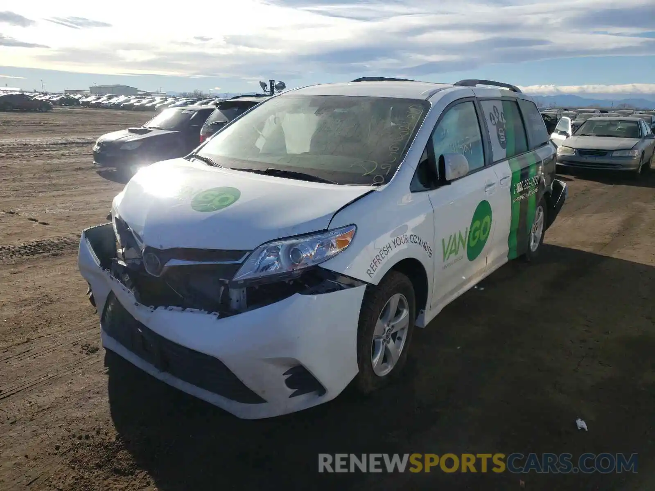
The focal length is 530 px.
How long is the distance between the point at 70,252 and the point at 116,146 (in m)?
6.63

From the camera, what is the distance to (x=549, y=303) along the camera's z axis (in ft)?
16.2

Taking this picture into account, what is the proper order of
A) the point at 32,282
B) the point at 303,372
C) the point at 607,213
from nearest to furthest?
the point at 303,372 → the point at 32,282 → the point at 607,213

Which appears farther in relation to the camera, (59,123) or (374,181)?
(59,123)

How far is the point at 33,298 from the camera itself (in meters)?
4.52

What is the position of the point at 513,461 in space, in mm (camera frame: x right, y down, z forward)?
(998, 1161, 2820)

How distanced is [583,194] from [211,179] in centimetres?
962

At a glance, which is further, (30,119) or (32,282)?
(30,119)

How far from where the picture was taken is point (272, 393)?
2.63 metres

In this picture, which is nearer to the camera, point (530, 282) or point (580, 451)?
point (580, 451)

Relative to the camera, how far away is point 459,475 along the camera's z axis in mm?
2719

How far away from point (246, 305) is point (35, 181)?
961cm

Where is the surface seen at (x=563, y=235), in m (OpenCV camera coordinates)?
(3.37, -0.15, 7.48)

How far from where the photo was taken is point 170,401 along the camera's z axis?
315 centimetres

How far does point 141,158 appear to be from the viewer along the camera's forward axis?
11672 mm

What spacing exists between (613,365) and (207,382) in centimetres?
292

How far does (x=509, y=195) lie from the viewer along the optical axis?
475 centimetres

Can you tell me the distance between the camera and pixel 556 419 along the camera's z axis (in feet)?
10.4

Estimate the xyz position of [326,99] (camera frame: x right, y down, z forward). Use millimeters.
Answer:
(-5, -1160, 4168)

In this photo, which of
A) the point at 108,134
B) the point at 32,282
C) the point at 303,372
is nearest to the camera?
the point at 303,372

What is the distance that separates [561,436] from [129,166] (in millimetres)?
10947

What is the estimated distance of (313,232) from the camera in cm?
274

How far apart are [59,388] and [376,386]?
1.95 meters
